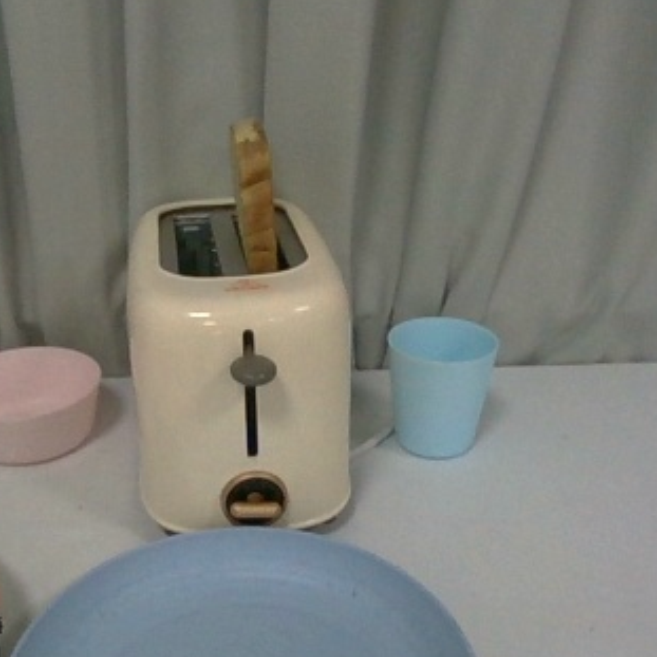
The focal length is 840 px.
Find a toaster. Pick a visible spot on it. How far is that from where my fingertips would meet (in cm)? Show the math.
Where the fingertips would meet: pixel (305, 613), depth ≈ 10.0 cm
Toaster: pixel (241, 355), depth ≈ 45.5 cm
Forward = object depth − fingertip depth = 45.5 − 10.0 = 35.5 cm
Right of the fingertips ≈ -0.7 cm
Down from the fingertips ≈ -5.9 cm
Straight-line distance = √(forward² + right² + down²) = √(35.5² + (-0.7)² + (-5.9)²) = 36.0 cm
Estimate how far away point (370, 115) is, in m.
0.59
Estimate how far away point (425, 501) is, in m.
0.56
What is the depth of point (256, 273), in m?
0.49
